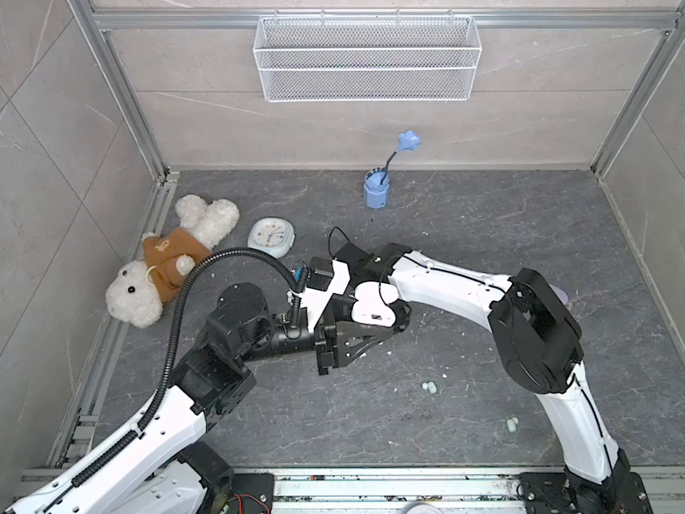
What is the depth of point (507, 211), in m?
1.147
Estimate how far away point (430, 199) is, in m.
1.171
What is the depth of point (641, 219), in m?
1.120
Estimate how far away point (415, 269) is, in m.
0.662
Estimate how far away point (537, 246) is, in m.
1.083
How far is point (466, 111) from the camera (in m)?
1.129
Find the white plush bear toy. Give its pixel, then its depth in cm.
(206, 224), 97.9 cm
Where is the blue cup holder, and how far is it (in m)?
(377, 187), 1.094 m
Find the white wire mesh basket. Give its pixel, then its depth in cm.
(430, 64), 89.9 cm
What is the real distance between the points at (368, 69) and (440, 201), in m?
0.414
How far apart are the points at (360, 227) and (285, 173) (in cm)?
26.6
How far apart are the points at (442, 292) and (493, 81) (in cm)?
62.0
